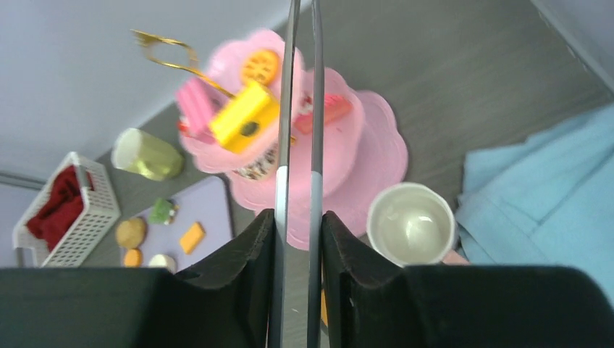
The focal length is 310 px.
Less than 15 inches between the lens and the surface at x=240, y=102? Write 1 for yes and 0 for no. 1
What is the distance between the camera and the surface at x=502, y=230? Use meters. ~0.321 meters.
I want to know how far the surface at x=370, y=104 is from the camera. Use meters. ~0.479 meters.
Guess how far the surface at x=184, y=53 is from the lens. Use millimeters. ~670 millimeters.
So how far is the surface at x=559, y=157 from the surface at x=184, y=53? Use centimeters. ~67.2 centimeters.
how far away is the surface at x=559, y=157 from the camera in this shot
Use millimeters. ~301 millimeters.
